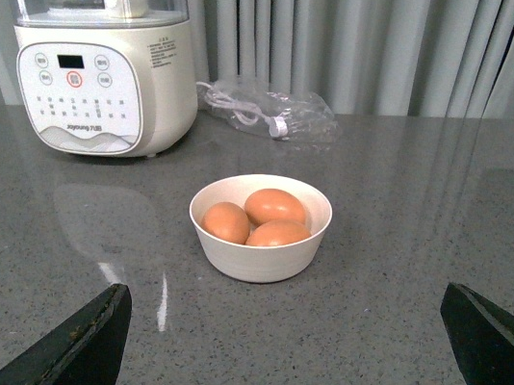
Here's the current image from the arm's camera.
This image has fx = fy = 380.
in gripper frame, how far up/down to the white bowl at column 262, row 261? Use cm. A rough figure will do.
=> Down: 11 cm.
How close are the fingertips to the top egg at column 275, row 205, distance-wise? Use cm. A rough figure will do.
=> About 24 cm.
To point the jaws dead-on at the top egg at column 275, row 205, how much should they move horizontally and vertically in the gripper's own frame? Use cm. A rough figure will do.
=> Right: 2 cm and down: 10 cm.
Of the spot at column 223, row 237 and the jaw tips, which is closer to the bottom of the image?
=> The jaw tips.
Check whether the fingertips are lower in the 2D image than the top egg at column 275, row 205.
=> Yes.
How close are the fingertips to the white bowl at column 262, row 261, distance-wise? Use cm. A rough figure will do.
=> About 18 cm.
